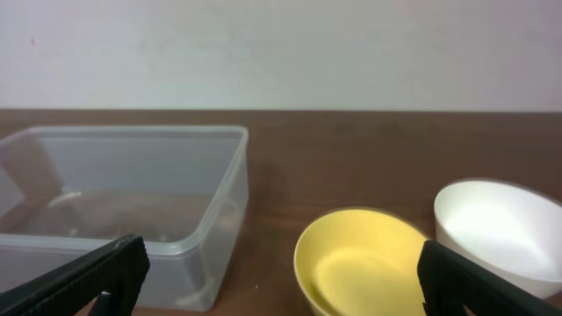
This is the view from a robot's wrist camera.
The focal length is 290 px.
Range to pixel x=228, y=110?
About 24.6 inches.

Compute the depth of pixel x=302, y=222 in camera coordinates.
The depth is 13.1 inches.

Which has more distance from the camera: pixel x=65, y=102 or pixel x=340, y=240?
Pixel x=65, y=102 is further away.

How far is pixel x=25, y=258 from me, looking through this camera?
8.4 inches or so.

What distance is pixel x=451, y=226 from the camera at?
Around 12.1 inches.

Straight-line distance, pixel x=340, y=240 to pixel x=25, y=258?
Best guess: 10.5 inches.

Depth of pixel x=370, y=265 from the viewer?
Close to 10.9 inches.

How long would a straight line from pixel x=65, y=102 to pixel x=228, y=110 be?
It's about 16.5 inches.

